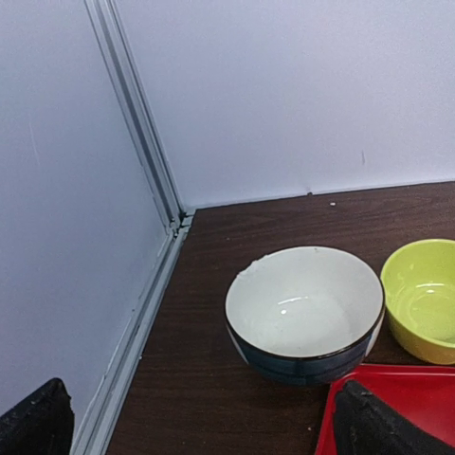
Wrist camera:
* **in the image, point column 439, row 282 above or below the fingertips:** Above.
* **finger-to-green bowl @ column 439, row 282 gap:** 26 cm.
